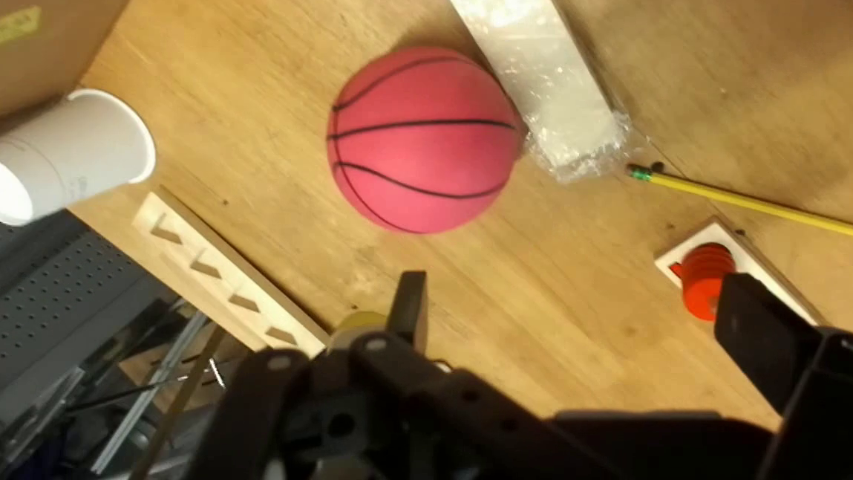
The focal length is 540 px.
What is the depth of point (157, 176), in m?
0.501
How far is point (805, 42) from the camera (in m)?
0.323
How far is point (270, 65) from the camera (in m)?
0.417
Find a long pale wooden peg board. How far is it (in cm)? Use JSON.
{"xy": [190, 244], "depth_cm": 51.0}
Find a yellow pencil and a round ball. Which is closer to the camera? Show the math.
Yellow pencil: pixel (642, 174), depth: about 37.9 cm
Round ball: pixel (425, 129), depth: about 28.9 cm
Comparison: 28.9 < 37.9
Answer: round ball
